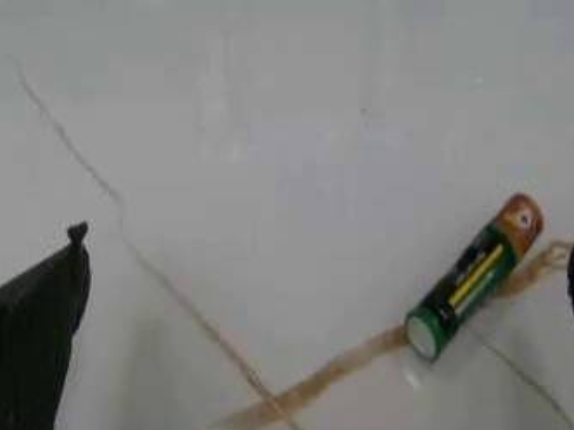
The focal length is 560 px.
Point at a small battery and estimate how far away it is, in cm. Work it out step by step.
Position in the image: (503, 242)
Endpoints: (413, 347), (535, 204)
Apparent size = sqrt((535 - 413)**2 + (347 - 204)**2) = 188 px
True size ~ 4.2 cm
Depth = focal length * true size / apparent size = 560 * 4.2 / 188 = 12.5 cm
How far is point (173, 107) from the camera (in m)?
0.17
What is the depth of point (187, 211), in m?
0.15
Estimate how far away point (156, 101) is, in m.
0.18
